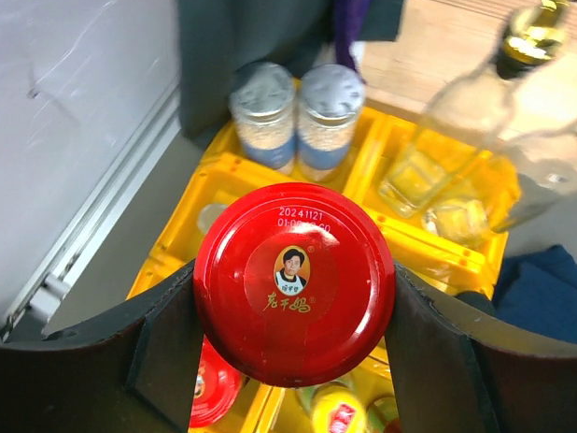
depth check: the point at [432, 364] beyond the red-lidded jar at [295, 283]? No
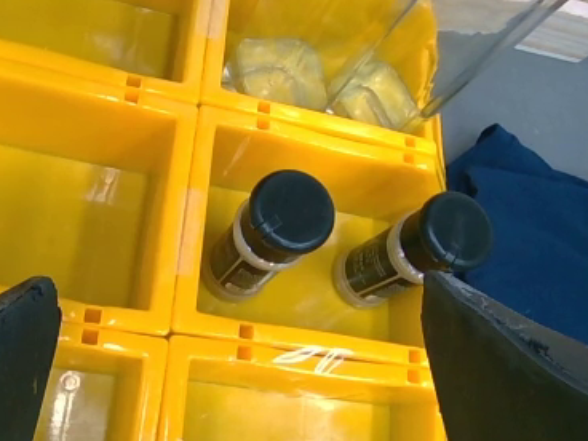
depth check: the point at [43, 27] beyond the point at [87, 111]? Yes
